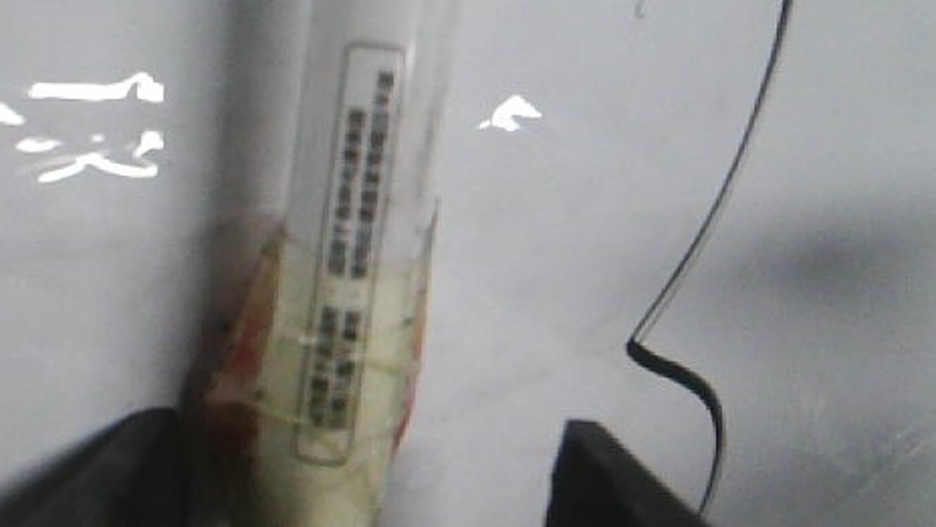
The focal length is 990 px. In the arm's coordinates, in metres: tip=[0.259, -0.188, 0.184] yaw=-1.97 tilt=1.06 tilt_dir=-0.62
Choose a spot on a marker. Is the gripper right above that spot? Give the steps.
Marker: pixel (368, 164)
Going straight down, the gripper lands at: (364, 487)
Gap right in the picture ~ -0.016 m
Gap up in the picture ~ 0.016 m
Picture right, in the arm's axes = (cos(yaw), sin(yaw)) = (cos(-1.97), sin(-1.97)) = (-0.389, -0.921)
Picture up, in the arm's axes = (-sin(yaw), cos(yaw)) = (0.921, -0.389)
Move = gap right * picture right + gap up * picture up = -0.016 * (-0.389, -0.921) + 0.016 * (0.921, -0.389) = (0.021, 0.009) m
New position = tip + move = (0.259, -0.188) + (0.021, 0.009) = (0.280, -0.179) m
Distance to move = sqrt(0.021**2 + 0.009**2) = 0.023 m
Lined up (within 0.02 m)? 0.023 >= 0.02, so no
